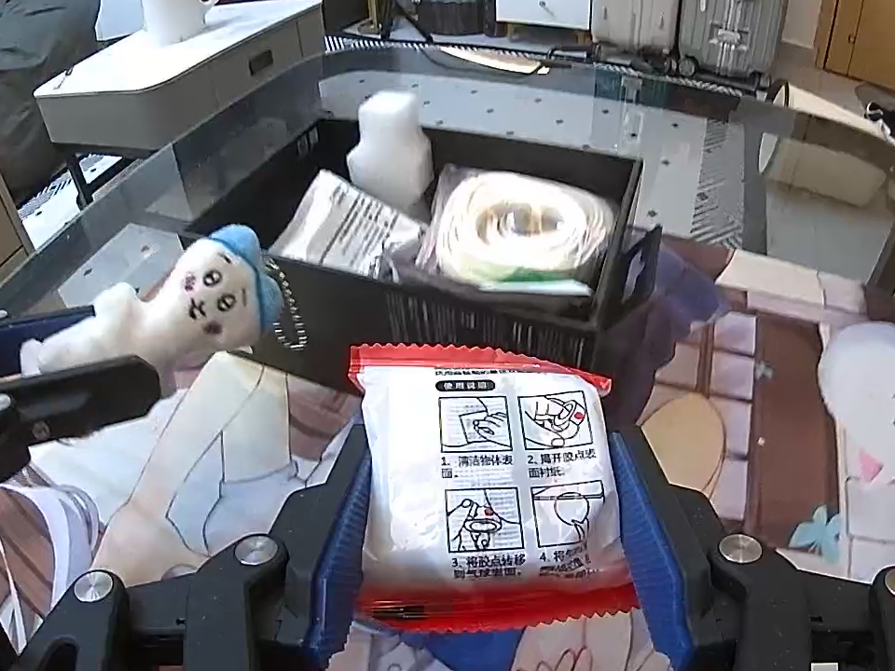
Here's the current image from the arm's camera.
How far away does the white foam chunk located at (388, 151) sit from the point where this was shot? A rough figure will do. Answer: About 26 centimeters.
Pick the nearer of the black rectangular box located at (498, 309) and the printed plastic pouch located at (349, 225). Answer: The black rectangular box.
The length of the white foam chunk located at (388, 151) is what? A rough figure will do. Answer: About 6 centimeters.
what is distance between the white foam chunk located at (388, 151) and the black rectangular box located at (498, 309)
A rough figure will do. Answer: About 12 centimeters.
